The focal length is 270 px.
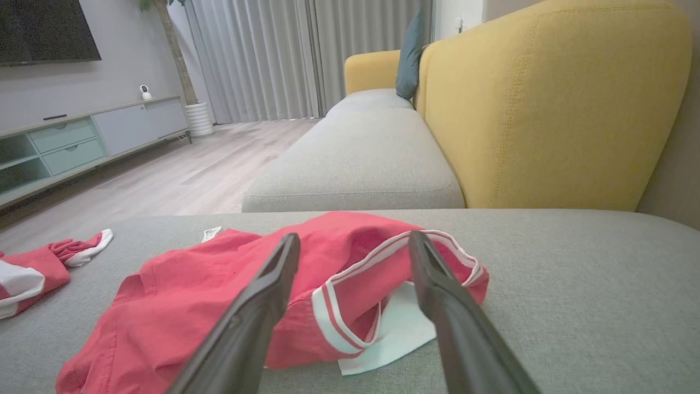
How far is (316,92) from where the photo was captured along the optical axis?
139.61 inches

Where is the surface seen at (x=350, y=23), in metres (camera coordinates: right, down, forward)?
(0.005, -2.337, 3.180)

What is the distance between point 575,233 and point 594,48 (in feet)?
0.959

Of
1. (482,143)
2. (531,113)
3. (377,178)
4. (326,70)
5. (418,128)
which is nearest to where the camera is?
(531,113)

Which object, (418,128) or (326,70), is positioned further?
(326,70)

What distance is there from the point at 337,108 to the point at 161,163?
169.7 cm

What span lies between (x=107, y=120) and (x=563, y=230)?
282.6 cm

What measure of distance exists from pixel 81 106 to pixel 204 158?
3.595 feet

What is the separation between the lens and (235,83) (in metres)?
3.658

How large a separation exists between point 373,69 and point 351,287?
2807 mm

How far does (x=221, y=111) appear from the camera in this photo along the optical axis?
12.704 ft

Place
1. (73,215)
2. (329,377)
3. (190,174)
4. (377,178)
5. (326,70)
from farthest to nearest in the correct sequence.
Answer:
(326,70) > (190,174) > (73,215) > (377,178) > (329,377)

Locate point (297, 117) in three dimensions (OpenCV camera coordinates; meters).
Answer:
(-0.738, -1.425, 3.770)

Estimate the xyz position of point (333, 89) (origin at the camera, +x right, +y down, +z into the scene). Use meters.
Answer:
(-0.226, -1.715, 3.554)

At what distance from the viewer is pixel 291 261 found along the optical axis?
9.6 centimetres

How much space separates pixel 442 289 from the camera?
0.079 metres

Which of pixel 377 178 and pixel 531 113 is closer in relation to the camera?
pixel 531 113

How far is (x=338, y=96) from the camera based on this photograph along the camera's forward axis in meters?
3.586

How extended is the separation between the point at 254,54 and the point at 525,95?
3893mm

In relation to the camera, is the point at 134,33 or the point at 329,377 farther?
the point at 134,33

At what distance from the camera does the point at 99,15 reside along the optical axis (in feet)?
7.422

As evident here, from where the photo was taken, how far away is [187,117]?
3.020 metres

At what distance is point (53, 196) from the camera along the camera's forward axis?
190.0cm
